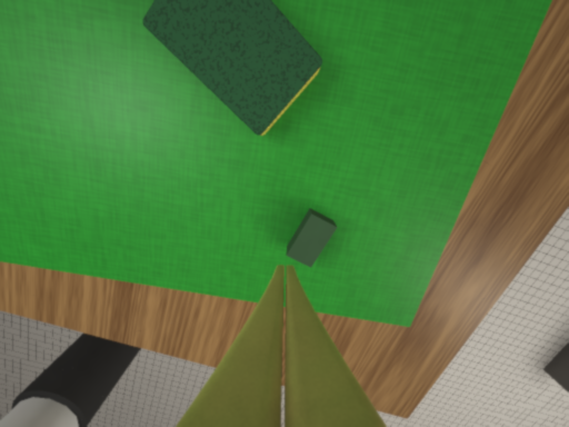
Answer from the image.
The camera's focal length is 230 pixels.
<question>Which of the block at (x=310, y=237) and the sponge at (x=238, y=53) is at the greater distance from the camera?</question>
<answer>The block.</answer>
<question>Which of the spot at pixel (x=207, y=162) and the spot at pixel (x=509, y=376) is at the greater distance from the camera?</question>
<answer>The spot at pixel (x=509, y=376).</answer>
<question>Which of the spot at pixel (x=139, y=411) and the spot at pixel (x=269, y=177) is at the greater distance from the camera?</question>
<answer>The spot at pixel (x=139, y=411).</answer>
<question>Which of the spot at pixel (x=177, y=418) and the spot at pixel (x=515, y=235) is at the greater distance from the camera?</question>
<answer>The spot at pixel (x=177, y=418).</answer>
<question>How much distance separates the camera from the spot at pixel (x=551, y=394)? Use centimetres.</question>
<answer>130.2 centimeters.</answer>
<question>Distance from the sponge at (x=238, y=53) to the spot at pixel (x=139, y=411)? Use centimetres.</question>
<answer>197.3 centimeters.</answer>
